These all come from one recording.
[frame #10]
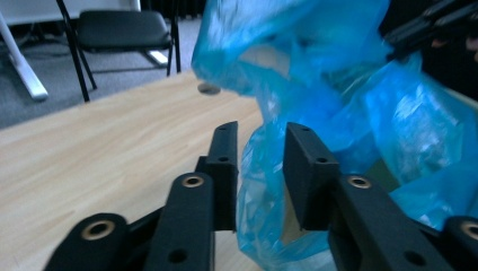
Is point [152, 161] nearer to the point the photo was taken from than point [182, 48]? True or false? true
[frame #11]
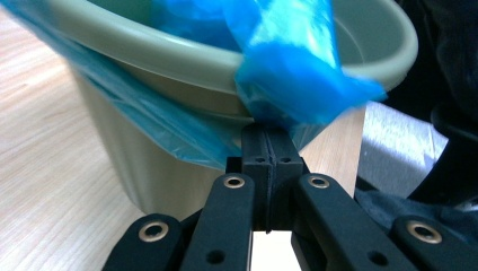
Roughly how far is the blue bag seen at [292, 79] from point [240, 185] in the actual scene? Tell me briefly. Best guess: 3.9 cm.
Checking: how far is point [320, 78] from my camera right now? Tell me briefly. I'd say 8.1 cm.
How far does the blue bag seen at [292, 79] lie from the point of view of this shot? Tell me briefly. Maybe 8.1 cm.
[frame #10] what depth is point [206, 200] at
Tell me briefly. Close to 6.3 cm.
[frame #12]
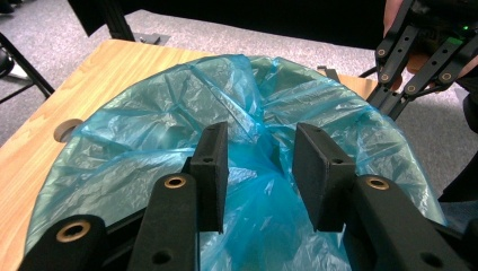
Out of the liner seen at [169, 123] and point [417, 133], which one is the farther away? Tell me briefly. Point [417, 133].
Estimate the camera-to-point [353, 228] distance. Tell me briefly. Around 7.1 cm.
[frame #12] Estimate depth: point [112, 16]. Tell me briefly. Maybe 125.9 cm.
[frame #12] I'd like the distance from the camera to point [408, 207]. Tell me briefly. 6.0 cm.
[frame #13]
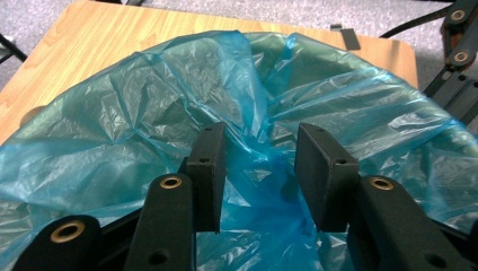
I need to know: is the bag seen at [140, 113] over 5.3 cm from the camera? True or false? true
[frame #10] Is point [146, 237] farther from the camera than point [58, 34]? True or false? false
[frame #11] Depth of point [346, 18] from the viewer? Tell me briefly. It's roughly 19.2 cm from the lens.
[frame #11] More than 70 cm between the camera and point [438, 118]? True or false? false
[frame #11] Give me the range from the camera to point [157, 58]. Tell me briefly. Depth: 7.3 cm.
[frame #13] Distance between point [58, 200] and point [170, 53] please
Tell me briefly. Looks like 7.4 cm.
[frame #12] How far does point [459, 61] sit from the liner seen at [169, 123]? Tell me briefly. Around 21.4 cm.
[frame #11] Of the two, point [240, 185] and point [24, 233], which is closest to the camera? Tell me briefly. Point [240, 185] sits closer.
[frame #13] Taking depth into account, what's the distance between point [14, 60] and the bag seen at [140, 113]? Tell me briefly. Close to 155.5 cm.
